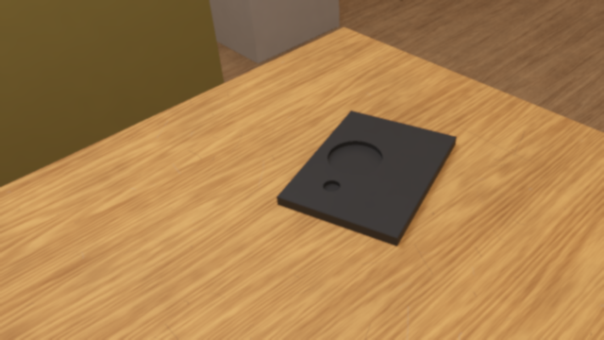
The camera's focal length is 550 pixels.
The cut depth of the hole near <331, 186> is 0.4 cm.
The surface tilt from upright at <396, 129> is 90°.
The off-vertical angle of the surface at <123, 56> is 0°.
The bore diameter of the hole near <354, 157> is 4.3 cm.
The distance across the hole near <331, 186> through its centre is 1.3 cm.
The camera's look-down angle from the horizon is 39°.
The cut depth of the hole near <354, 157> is 0.4 cm.
